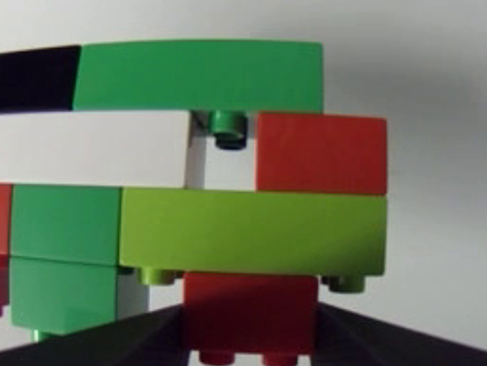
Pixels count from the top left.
**What width must the gripper clear to close on the lime brick located at x=241, y=232? Use cm. Answer in a sentence.**
For the lime brick located at x=241, y=232, the width is 1.8 centimetres.

**What's the real length of the lime brick located at x=241, y=232, longest dimension? Use cm. Answer in a sentence.**
The estimated length of the lime brick located at x=241, y=232 is 6.3 centimetres.

**Camera-to-green brick located at x=175, y=73 range? Use cm. Answer in a sentence.**
The green brick located at x=175, y=73 is at a depth of 10.4 centimetres.

**If you stretched a string from the lime brick located at x=241, y=232 straight to the green brick located at x=175, y=73, how long would it be? Use cm. Answer in a sentence.**
From the lime brick located at x=241, y=232 to the green brick located at x=175, y=73 it is 4.3 centimetres.

